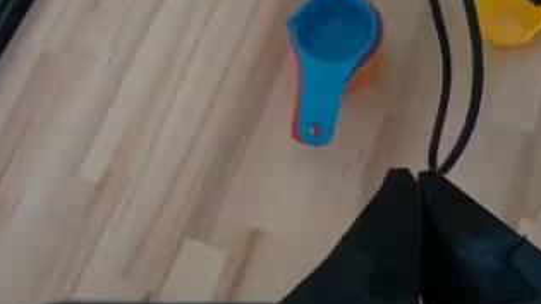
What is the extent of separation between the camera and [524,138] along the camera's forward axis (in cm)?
47.6

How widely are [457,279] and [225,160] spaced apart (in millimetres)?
458

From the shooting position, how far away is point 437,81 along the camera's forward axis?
0.51 m

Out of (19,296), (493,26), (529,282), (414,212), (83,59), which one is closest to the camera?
(529,282)

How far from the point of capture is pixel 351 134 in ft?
1.67

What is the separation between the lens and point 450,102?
0.50 metres

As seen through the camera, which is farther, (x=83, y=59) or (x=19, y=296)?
(x=83, y=59)

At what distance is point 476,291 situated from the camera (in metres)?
0.07

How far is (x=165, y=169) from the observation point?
536 millimetres

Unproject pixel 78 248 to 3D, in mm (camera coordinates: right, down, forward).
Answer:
(-164, 83, 532)

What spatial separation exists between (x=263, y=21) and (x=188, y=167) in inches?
6.32

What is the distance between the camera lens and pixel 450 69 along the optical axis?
1.561 ft

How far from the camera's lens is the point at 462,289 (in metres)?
0.07

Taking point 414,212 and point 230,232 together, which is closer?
point 414,212

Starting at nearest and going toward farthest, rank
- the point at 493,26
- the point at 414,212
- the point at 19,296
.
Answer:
the point at 414,212
the point at 493,26
the point at 19,296

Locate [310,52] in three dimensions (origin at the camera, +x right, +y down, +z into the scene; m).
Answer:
(0.035, -0.085, 0.475)

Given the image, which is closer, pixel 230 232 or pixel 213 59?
pixel 230 232

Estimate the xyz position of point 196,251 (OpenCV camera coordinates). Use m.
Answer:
(-0.061, 0.085, 0.510)

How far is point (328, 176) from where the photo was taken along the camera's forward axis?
504 mm

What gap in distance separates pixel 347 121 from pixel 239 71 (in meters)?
0.12

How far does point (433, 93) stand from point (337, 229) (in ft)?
0.51

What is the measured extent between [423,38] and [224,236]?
0.856 feet

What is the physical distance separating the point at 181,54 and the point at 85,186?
0.494ft
